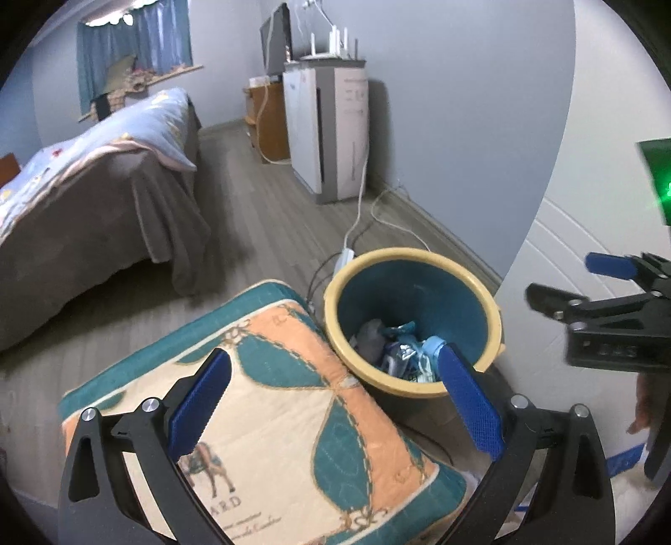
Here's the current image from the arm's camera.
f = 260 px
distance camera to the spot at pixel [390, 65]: 69.3 cm
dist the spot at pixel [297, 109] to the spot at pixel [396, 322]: 89.4 cm
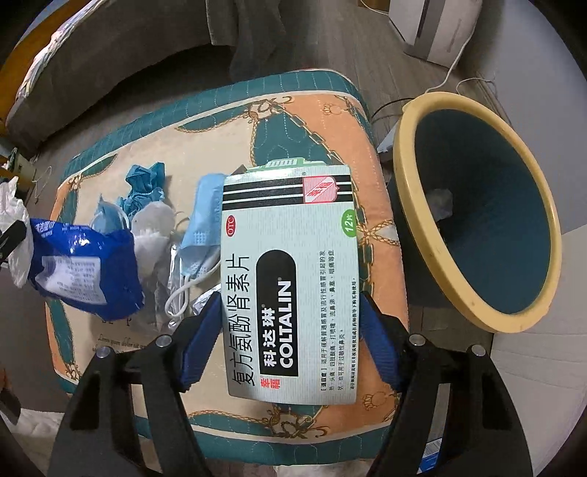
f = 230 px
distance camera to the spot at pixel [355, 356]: 9.5 cm
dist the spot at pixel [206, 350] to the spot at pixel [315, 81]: 27.2 cm
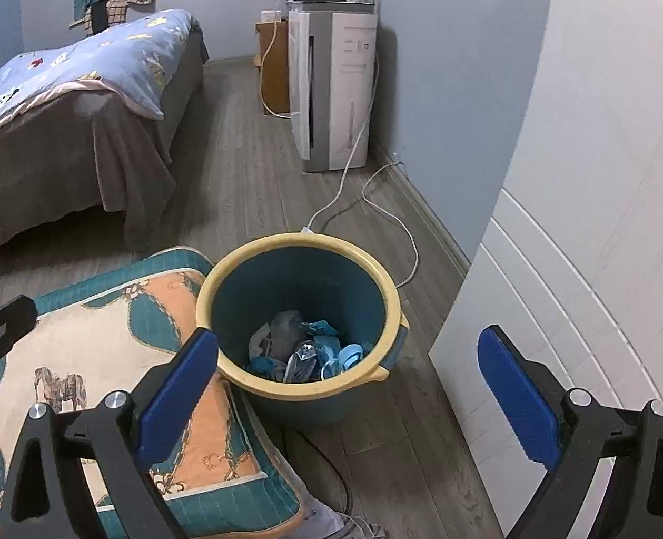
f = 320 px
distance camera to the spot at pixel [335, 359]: 52.8 cm
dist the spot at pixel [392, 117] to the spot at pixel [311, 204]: 39.4 cm
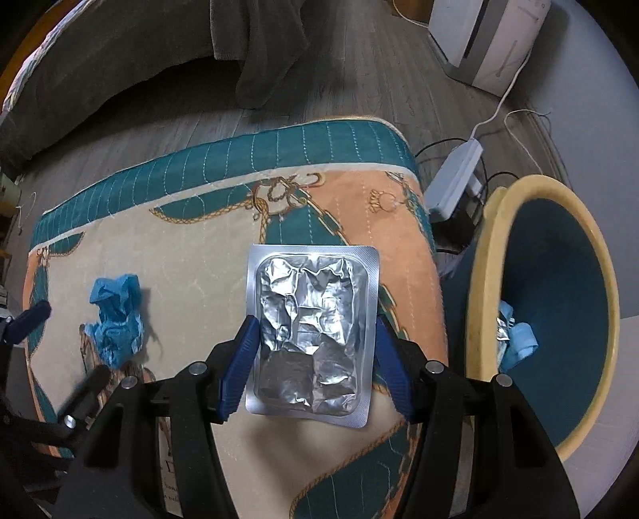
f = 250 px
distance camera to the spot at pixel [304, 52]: 57.0 cm
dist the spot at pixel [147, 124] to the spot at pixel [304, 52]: 53.1 cm
